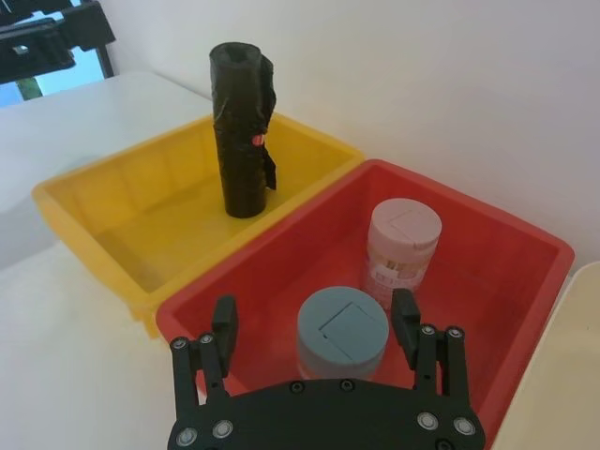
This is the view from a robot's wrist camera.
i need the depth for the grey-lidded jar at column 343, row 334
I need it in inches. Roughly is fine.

Approximately 7in.

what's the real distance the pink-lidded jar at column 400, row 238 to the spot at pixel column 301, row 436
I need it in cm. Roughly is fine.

I'd say 17cm.

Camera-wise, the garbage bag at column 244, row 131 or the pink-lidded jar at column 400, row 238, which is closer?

Going with the pink-lidded jar.

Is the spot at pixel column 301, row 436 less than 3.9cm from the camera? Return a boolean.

false

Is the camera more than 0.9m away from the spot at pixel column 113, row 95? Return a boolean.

false

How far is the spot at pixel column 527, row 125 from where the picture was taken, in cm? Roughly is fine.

Maybe 31cm.

